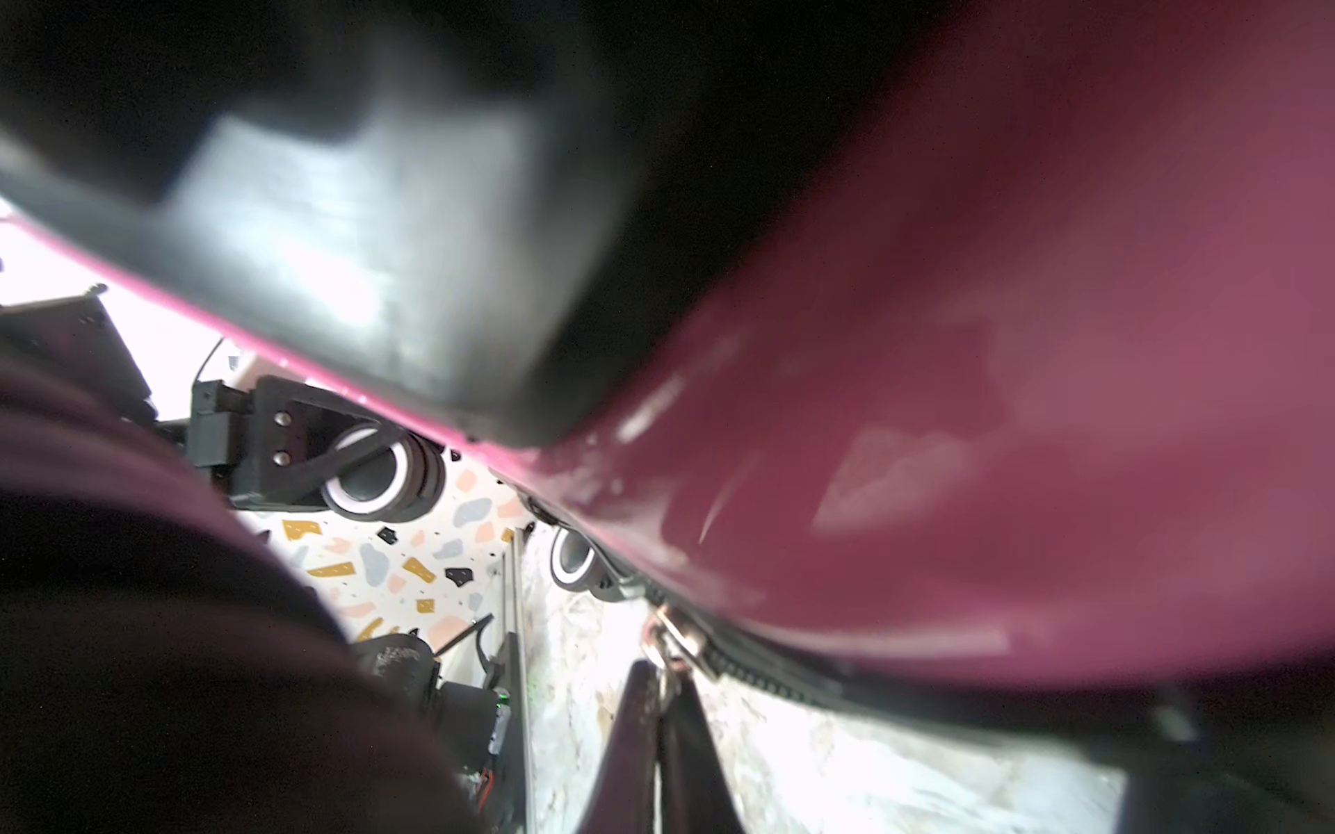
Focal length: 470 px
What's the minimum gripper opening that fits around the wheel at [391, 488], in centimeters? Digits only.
4.1

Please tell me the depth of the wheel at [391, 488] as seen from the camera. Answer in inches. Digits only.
10.8

